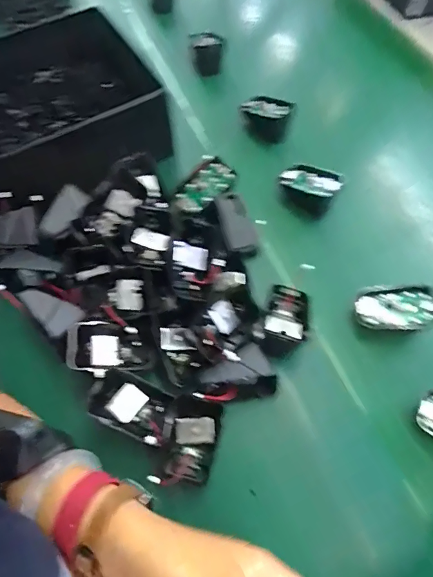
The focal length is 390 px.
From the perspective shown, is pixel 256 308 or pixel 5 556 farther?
pixel 256 308

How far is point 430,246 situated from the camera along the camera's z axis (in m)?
0.451

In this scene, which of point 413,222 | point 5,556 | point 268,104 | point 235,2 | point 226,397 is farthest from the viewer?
point 235,2

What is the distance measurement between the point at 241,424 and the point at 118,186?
296mm

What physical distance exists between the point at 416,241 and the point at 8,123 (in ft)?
1.650

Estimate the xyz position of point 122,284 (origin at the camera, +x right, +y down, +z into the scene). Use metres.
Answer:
(-0.085, -0.002, 0.359)

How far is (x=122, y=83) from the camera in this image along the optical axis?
1.698 ft

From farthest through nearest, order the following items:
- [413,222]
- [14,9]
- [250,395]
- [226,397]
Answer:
[14,9] > [413,222] > [250,395] > [226,397]

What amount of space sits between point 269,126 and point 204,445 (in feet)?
1.358

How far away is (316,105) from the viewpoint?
5.121 ft

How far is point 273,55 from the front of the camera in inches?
56.64

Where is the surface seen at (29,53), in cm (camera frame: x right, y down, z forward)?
(-22.7, -28.5, 50.5)

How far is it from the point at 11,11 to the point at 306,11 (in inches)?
40.88

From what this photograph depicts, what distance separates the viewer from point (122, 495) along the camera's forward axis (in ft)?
0.816

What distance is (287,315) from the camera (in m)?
0.370

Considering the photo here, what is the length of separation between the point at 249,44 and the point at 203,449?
1434 millimetres

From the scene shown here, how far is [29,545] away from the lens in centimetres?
19.6

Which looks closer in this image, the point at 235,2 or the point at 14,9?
the point at 14,9

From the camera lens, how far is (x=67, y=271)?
1.275 feet

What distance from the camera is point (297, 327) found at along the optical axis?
35.8 cm

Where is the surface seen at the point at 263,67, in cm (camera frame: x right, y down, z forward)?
(17.4, -79.3, 146.4)

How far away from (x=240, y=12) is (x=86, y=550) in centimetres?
145.3

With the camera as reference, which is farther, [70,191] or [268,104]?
[268,104]
